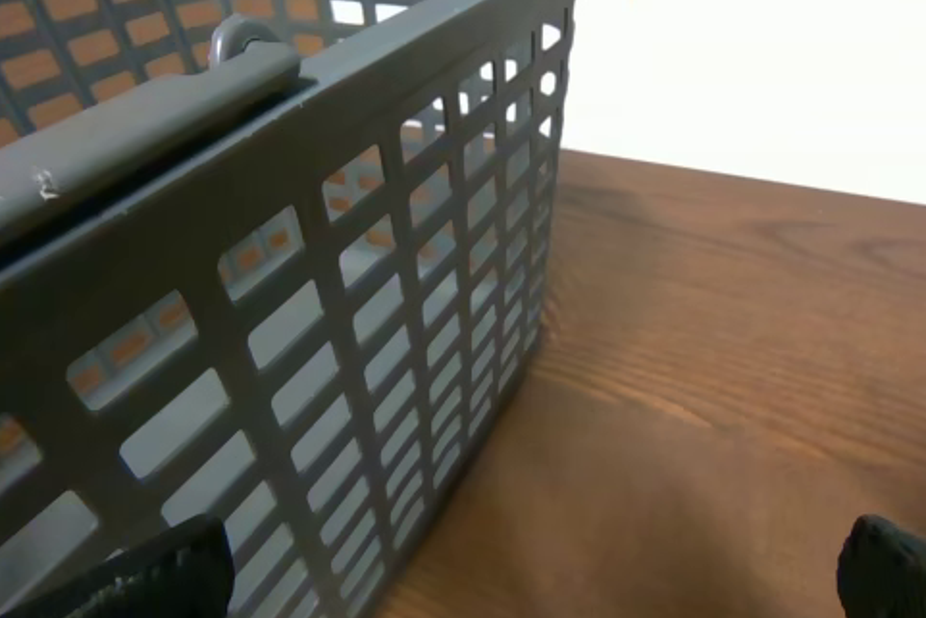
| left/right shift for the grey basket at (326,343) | 5.8 centimeters to the left |
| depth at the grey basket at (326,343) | 17.8 centimeters |
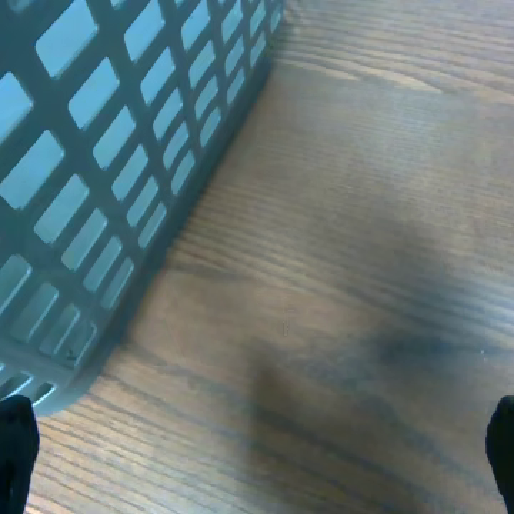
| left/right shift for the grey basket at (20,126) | 7.0 centimeters to the left |
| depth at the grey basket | 13.6 centimeters |
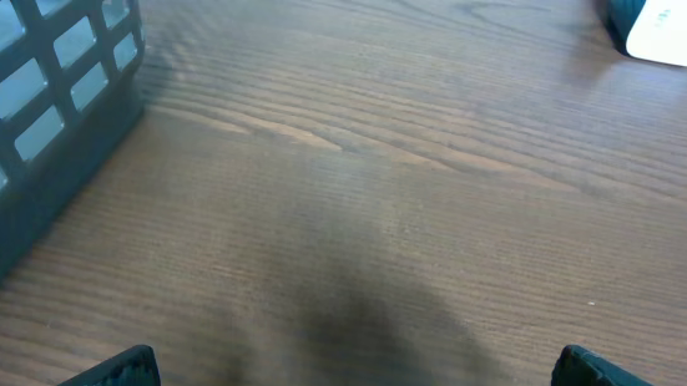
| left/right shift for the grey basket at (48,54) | 12.1 centimeters to the left |
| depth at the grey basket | 15.8 centimeters |
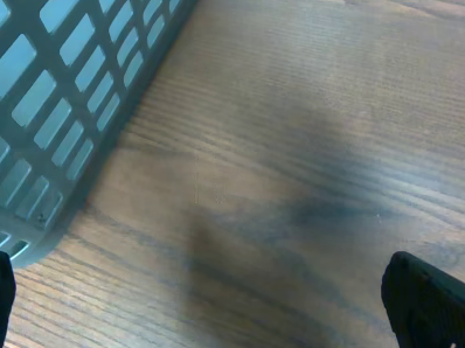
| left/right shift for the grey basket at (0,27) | 7.0 centimeters to the left |
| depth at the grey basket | 13.5 centimeters |
